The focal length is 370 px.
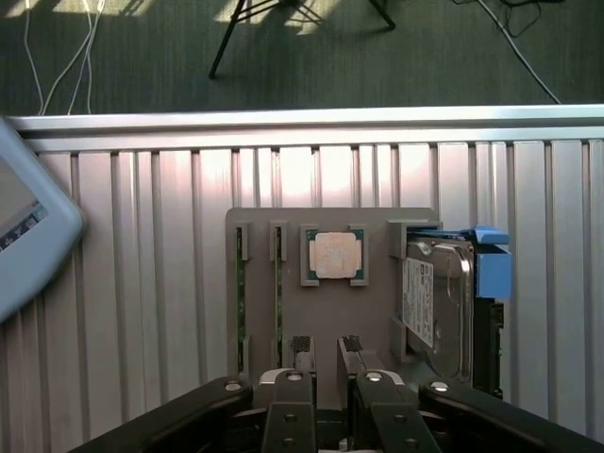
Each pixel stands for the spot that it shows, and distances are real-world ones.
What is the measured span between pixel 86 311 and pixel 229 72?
39.81 inches

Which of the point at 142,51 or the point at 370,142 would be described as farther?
the point at 142,51

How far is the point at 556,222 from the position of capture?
0.376 meters

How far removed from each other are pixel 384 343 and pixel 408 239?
0.356ft

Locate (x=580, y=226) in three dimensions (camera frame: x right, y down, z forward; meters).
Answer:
(0.287, -0.005, 0.377)

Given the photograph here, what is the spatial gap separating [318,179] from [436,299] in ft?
0.548

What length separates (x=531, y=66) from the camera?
3.976 feet

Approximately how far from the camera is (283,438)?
0.245ft

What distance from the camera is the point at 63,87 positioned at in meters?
1.181

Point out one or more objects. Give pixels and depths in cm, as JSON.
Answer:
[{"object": "counter", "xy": [142, 283], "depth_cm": 36.6}, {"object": "grey holder", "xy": [321, 321], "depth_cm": 36.2}, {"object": "ram", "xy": [240, 302], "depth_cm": 35.0}]

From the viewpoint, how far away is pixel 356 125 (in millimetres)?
371

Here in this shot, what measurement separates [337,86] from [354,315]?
0.993 m

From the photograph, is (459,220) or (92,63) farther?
(92,63)

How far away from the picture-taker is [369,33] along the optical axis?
119.4cm

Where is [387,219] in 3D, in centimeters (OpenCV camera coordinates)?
(8.5, -1.2, 36.4)

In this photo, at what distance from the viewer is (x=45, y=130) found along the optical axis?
0.361 meters

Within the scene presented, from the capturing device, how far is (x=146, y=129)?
1.199 ft

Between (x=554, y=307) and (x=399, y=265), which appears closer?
(x=399, y=265)
